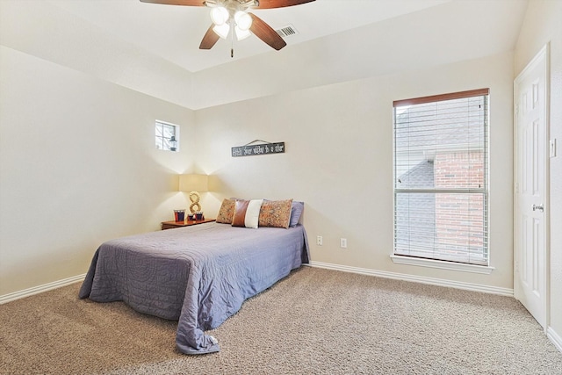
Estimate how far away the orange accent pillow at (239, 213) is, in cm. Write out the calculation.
Endpoints: (243, 199), (238, 227)
True span ≈ 37.4 cm
Span in pixels = √((243 - 238)² + (227 - 199)²) = 28 px
Focal length ≈ 260 px
Distance = focal length × true span / span in pixels = 260 × 37.4 / 28 = 347.3 cm
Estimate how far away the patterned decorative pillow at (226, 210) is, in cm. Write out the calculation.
Endpoints: (229, 198), (223, 223)
True span ≈ 37.8 cm
Span in pixels = √((229 - 223)² + (223 - 198)²) = 26 px
Distance = focal length × true span / span in pixels = 260 × 37.8 / 26 = 378.0 cm
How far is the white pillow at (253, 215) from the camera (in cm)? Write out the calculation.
Endpoints: (256, 199), (250, 228)
True span ≈ 39.1 cm
Span in pixels = √((256 - 250)² + (228 - 199)²) = 30 px
Distance = focal length × true span / span in pixels = 260 × 39.1 / 30 = 338.9 cm
